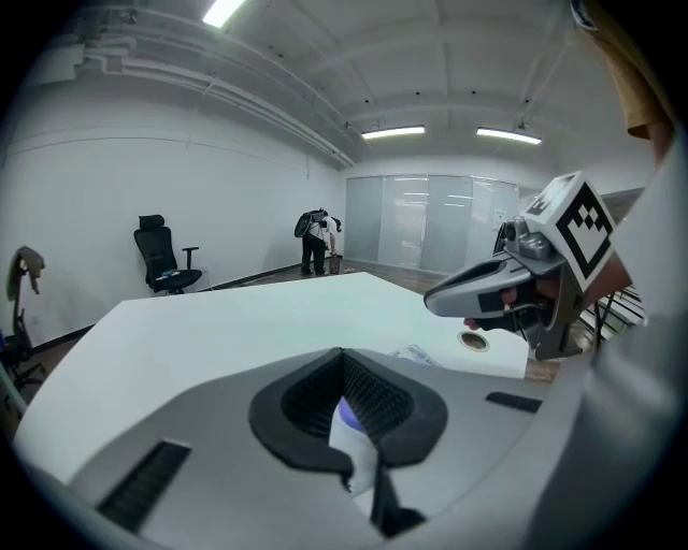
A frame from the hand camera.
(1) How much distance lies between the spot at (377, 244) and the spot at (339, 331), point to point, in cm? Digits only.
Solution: 406.1
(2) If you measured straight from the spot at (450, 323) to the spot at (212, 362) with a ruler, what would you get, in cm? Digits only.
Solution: 45.0
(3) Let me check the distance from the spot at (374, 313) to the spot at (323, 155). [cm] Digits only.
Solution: 433.4
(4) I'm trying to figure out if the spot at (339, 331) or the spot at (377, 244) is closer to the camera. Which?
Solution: spot at (339, 331)
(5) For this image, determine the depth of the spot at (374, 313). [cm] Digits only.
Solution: 36.3
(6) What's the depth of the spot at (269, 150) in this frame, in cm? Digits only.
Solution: 228.5
